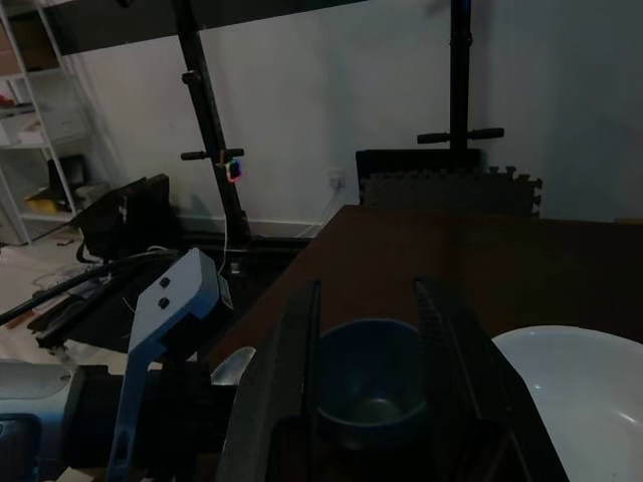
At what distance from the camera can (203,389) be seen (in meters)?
0.23

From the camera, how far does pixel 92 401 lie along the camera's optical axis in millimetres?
214

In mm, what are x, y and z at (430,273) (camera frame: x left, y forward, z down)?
(-132, 506, 45)

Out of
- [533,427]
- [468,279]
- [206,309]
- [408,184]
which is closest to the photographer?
[533,427]

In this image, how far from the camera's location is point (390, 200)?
1253 mm

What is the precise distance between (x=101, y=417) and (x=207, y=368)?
0.189 ft

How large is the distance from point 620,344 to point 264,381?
1.096 feet

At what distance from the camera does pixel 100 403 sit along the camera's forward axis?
0.21 metres

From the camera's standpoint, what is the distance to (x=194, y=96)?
1284 millimetres

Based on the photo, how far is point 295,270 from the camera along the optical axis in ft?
1.82

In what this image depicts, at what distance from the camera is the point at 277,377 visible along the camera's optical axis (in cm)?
7.0

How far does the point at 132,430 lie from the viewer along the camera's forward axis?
0.20 m

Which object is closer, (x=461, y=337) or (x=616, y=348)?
(x=461, y=337)

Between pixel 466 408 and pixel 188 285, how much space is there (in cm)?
15.8

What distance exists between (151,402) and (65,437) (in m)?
0.04

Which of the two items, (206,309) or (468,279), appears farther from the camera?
(468,279)

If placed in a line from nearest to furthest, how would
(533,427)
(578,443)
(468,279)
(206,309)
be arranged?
(533,427)
(206,309)
(578,443)
(468,279)

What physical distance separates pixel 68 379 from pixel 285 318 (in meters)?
0.19

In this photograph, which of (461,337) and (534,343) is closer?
(461,337)

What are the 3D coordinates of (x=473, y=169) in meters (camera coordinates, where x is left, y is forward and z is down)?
(-0.434, 1.182, -0.196)

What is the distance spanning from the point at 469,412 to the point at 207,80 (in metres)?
1.40

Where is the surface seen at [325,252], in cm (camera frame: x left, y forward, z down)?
(-0.3, 58.9, 2.2)

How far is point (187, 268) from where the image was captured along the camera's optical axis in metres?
0.21
